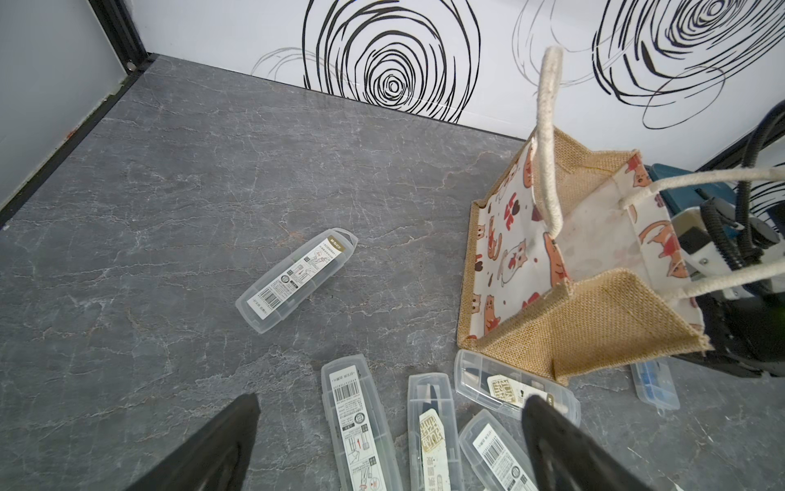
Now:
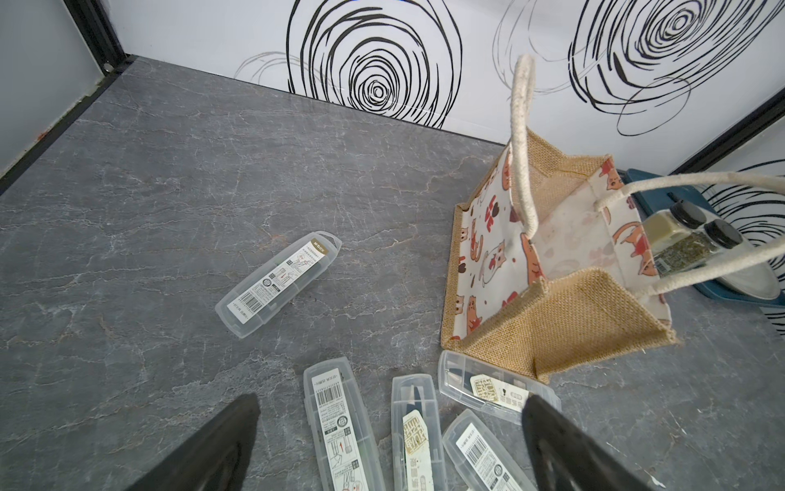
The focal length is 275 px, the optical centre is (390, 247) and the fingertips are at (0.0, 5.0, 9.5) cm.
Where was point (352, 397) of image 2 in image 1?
[369, 394]
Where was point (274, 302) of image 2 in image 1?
[292, 298]
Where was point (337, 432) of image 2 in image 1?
[355, 429]
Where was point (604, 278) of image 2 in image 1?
[631, 280]
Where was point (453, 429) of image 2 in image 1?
[470, 429]
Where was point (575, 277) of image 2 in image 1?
[600, 278]
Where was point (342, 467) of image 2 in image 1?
[360, 464]
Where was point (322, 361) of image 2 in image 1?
[339, 358]
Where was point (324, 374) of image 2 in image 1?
[342, 370]
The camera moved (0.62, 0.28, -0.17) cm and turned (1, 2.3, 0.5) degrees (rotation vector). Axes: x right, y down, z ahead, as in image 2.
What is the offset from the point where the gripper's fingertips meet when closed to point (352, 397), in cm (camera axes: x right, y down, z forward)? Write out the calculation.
Same point in image 1: (369, 394)
Lens distortion: small
With the camera's turn undone = (369, 394) rotated by (-1, -2.3, -0.5) degrees = (359, 401)
Parallax in x = 359 - 352 = 7 px, too small to triangulate
Depth by eye ≈ 24.1 cm
Right of the camera ≈ -3.3 cm
Down from the camera ≈ 12.3 cm
Offset = (right, down, depth) - fingertips = (-3.3, 12.3, 24.1) - (0.0, 5.0, 9.5) = (-3.3, 7.3, 14.6) cm
Would closing now pinch that exact spot? no
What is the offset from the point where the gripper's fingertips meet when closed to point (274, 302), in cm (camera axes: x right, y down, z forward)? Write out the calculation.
Same point in image 1: (292, 298)
Lens distortion: small
With the camera's turn undone = (292, 298) rotated by (-1, -2.3, -0.5) degrees = (279, 305)
Parallax in x = 279 - 274 = 5 px, too small to triangulate
Depth by eye ≈ 27.0 cm
Right of the camera ≈ -11.4 cm
Down from the camera ≈ 5.0 cm
Offset = (right, down, depth) - fingertips = (-11.4, 5.0, 27.0) - (0.0, 5.0, 9.5) = (-11.4, 0.0, 17.5) cm
Would closing now pinch that exact spot? no
